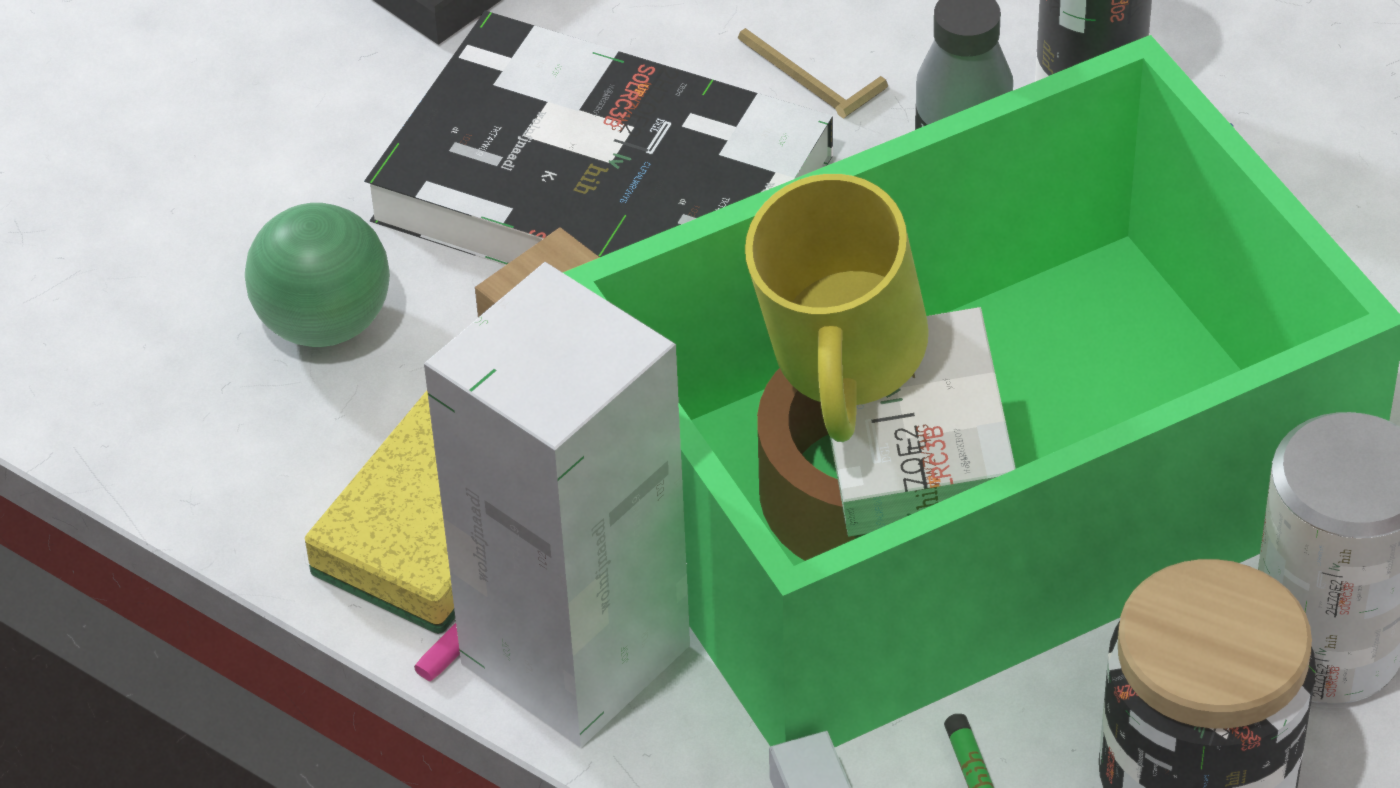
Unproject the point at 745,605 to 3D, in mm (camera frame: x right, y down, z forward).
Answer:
(19, 87, 1557)

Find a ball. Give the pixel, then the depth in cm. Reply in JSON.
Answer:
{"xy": [317, 274], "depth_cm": 171.0}

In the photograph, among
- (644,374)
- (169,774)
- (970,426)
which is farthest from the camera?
(970,426)

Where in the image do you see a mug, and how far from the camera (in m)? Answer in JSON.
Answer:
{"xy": [831, 265], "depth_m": 1.639}

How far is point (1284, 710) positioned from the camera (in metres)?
1.505

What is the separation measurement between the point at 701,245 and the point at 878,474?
0.130 meters

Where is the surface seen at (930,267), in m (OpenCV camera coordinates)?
(0.106, -0.058, 1.729)

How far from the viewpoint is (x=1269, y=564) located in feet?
5.146

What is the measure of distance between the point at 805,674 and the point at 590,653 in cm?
9.0

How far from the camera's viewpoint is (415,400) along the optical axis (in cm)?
173.6

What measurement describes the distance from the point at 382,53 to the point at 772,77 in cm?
19.6

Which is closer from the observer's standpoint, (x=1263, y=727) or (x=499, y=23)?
(x=1263, y=727)

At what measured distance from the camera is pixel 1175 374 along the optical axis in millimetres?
1730

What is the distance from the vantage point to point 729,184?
1.781 metres

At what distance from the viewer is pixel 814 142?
1798 millimetres

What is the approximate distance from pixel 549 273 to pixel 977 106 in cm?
26.1

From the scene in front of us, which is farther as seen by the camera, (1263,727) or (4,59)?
(4,59)

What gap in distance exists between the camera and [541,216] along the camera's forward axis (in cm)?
177.1

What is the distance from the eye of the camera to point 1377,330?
5.210 ft
